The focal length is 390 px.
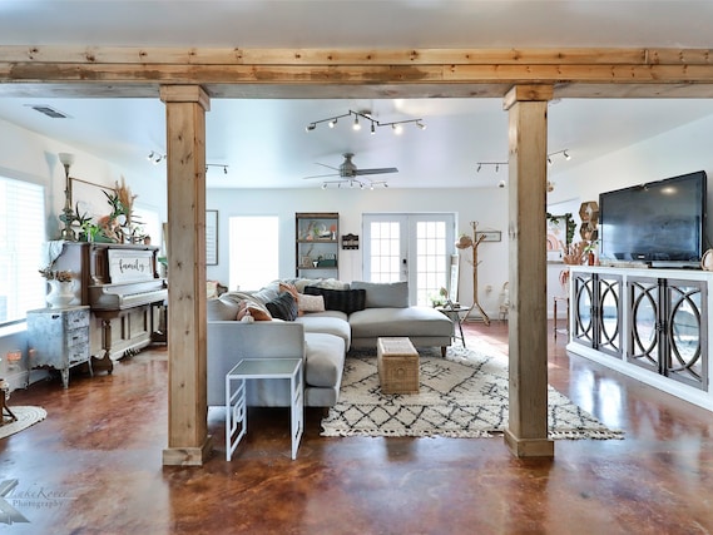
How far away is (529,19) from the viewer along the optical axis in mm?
2015

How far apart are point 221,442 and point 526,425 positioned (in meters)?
1.99

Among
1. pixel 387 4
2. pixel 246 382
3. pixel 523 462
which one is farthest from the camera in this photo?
pixel 246 382

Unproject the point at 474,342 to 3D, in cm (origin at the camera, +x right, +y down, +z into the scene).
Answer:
(163, 104, 527)

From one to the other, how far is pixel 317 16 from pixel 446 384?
3.04m

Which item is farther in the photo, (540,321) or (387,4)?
(540,321)

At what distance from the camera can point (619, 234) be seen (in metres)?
4.21

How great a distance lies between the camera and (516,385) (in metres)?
2.37

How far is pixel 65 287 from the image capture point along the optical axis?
3998 millimetres

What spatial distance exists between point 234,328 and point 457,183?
510 centimetres

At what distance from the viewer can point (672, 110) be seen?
3292mm

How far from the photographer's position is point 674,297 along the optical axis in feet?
10.9

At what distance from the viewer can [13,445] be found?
8.56 ft

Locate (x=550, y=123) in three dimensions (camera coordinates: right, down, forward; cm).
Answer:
(187, -138, 364)

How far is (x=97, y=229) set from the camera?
4.46 meters

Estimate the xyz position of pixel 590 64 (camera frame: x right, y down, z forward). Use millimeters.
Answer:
(1406, -1216, 2265)

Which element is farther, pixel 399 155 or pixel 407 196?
pixel 407 196

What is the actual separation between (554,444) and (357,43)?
2.77 m

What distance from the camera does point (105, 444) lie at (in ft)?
8.57

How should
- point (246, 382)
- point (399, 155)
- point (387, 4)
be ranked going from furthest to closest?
1. point (399, 155)
2. point (246, 382)
3. point (387, 4)

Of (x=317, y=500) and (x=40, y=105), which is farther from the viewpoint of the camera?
(x=40, y=105)

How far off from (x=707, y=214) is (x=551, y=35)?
2642mm

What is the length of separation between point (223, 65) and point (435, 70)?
1264 mm
